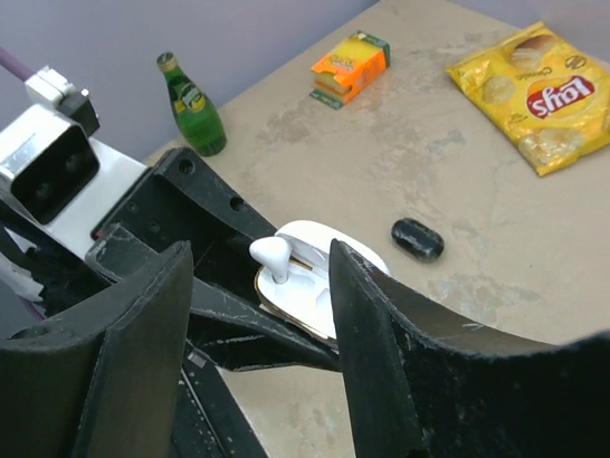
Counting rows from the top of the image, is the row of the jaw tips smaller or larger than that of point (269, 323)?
Smaller.
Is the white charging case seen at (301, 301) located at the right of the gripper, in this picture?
Yes.
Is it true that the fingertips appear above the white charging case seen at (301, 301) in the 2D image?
Yes.
